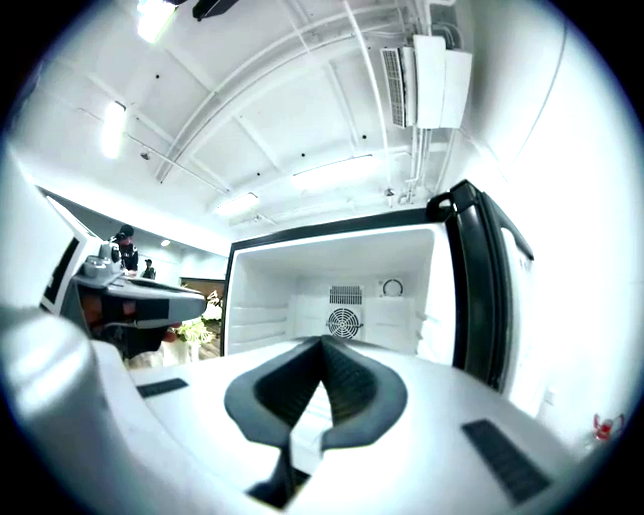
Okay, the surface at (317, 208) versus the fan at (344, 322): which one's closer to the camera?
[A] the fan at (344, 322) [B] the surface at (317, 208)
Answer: A
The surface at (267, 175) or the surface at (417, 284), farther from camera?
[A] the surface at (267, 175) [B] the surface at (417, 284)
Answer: A
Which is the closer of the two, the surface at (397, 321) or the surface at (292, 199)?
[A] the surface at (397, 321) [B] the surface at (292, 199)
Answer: A
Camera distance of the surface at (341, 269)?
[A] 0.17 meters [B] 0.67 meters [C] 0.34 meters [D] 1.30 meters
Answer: C
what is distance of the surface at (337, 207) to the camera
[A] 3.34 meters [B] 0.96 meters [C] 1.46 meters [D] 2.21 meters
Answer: A
